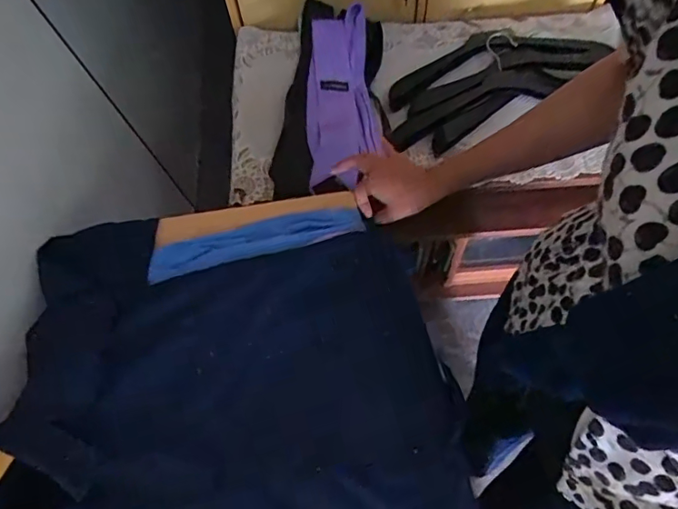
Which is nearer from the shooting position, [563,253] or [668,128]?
[668,128]

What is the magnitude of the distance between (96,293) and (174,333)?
109 millimetres

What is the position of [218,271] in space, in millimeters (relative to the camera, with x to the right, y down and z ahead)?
(-150, 21, 660)

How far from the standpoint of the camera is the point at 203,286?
0.654 m

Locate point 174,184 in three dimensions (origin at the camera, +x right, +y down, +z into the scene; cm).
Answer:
(-36.1, -15.3, 115.5)

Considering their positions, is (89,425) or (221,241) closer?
(89,425)

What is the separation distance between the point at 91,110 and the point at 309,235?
1.709ft

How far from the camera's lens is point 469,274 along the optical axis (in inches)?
51.32

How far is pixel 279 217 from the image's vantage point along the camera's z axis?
2.314 ft

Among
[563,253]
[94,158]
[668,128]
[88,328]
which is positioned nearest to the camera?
[668,128]

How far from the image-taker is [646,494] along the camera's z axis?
37.1cm

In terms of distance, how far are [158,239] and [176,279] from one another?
2.72 inches

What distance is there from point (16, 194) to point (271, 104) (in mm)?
498

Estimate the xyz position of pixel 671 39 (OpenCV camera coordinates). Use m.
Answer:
(0.147, -0.095, 0.223)

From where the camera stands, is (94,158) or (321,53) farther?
(94,158)

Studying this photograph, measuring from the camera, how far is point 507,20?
0.997 metres

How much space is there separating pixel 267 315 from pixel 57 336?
0.776 feet

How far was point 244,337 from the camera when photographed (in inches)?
25.33

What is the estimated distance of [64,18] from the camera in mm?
747

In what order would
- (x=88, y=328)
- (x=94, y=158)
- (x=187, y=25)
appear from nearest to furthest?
1. (x=88, y=328)
2. (x=187, y=25)
3. (x=94, y=158)

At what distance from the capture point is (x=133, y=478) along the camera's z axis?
0.559 metres

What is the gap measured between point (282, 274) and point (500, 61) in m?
0.558

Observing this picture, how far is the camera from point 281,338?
0.652 meters
